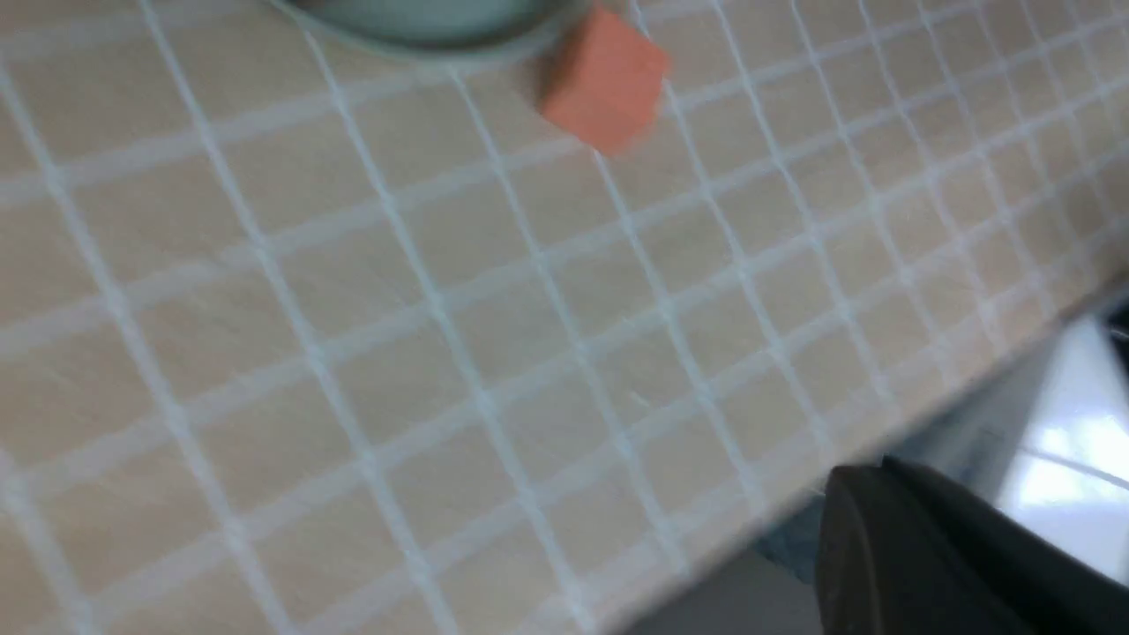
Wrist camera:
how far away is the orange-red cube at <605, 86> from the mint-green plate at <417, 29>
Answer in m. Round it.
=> 0.08 metres
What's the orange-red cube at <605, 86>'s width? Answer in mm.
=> 45 millimetres
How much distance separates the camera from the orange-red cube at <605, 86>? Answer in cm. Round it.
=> 30 centimetres
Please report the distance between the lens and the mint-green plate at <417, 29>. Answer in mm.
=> 305 millimetres
